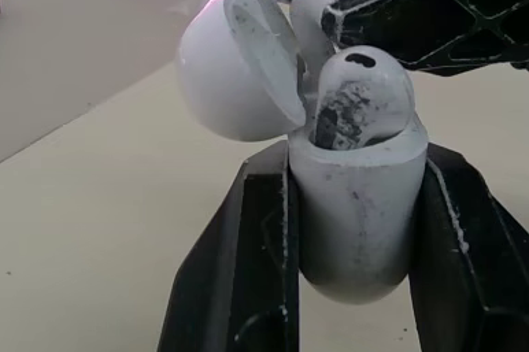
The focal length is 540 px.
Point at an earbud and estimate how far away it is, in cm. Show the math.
Location: (366, 91)
Edge pixels: (363, 47), (363, 147)
Span in pixels = 147 - 47 = 100 px
Physical span ≈ 1.4 cm
Depth = focal length * physical span / span in pixels = 540 * 1.4 / 100 = 7.6 cm
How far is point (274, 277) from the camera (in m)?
0.062
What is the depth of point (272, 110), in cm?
6.6
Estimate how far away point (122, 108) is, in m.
0.347
